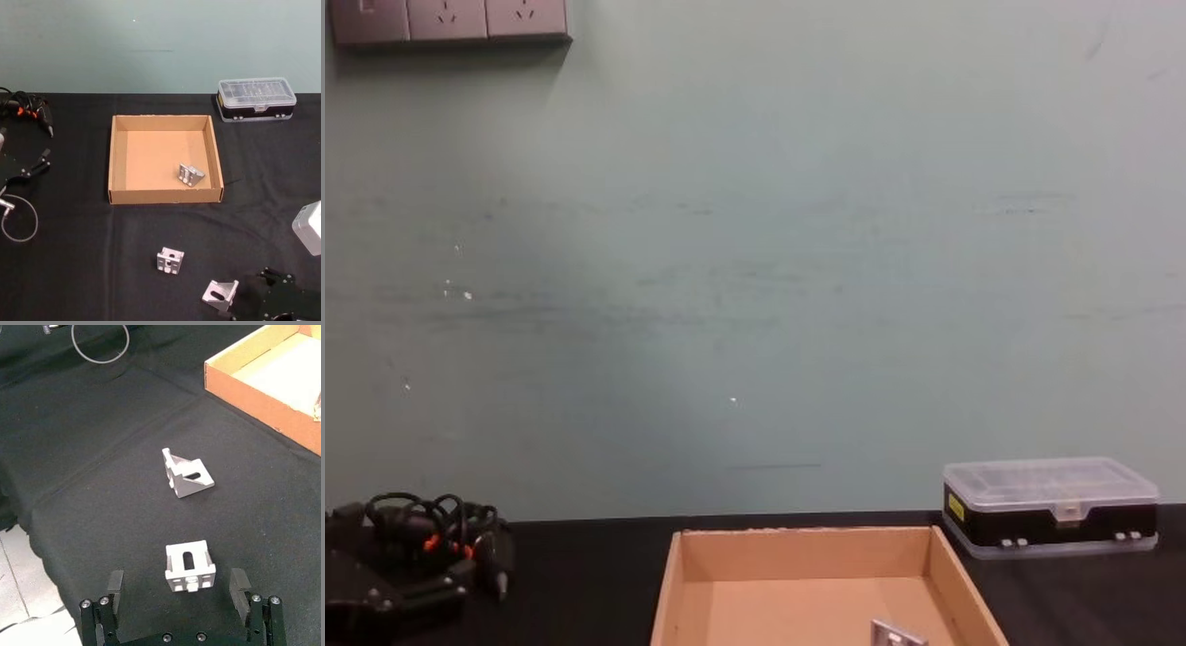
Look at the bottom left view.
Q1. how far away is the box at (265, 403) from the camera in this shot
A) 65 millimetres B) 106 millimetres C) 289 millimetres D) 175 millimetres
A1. C)

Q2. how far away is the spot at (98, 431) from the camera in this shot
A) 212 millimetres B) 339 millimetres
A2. B)

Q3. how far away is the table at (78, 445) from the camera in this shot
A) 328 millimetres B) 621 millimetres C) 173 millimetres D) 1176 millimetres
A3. A)

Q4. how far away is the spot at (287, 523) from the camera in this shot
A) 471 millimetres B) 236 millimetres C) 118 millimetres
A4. B)

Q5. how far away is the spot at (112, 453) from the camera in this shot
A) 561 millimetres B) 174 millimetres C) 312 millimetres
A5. C)

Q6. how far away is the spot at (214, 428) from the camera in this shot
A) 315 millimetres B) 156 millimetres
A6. A)

